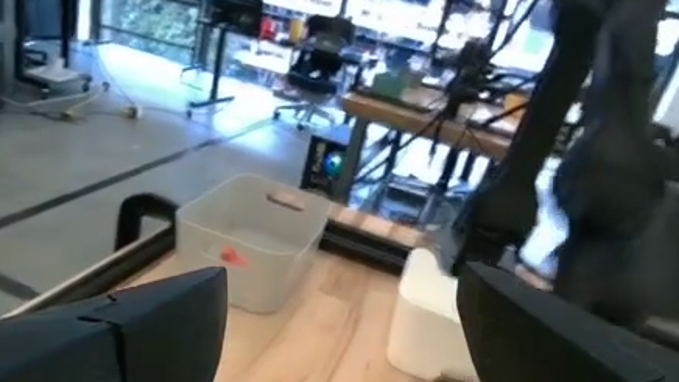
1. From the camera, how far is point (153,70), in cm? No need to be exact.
522cm
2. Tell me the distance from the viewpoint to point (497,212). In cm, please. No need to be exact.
63cm
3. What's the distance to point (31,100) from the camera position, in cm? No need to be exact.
364cm
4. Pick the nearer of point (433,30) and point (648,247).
point (648,247)
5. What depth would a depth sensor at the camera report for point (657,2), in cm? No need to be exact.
43cm
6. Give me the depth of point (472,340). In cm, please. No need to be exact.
10cm
